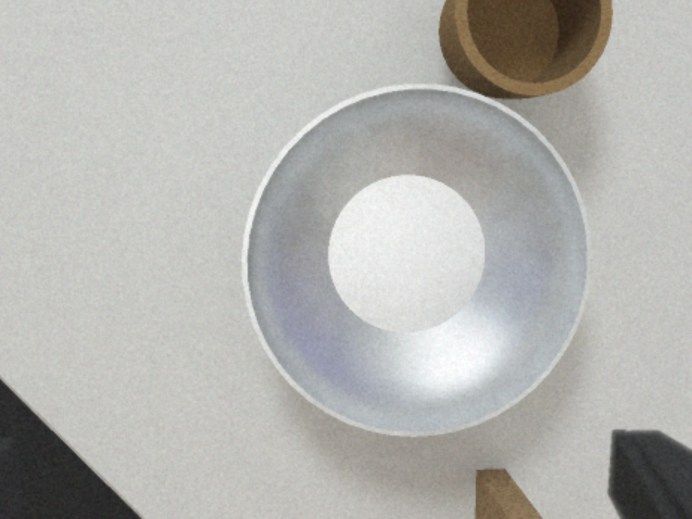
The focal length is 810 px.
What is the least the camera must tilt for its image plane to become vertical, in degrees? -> 82°
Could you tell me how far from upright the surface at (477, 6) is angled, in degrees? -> 90°
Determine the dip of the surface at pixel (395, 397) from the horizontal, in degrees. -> 45°
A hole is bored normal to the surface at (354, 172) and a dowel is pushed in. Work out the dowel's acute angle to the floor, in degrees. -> 65°
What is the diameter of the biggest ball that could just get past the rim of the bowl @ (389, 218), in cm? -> 13.5cm
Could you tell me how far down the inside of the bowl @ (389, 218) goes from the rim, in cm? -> 3.6cm
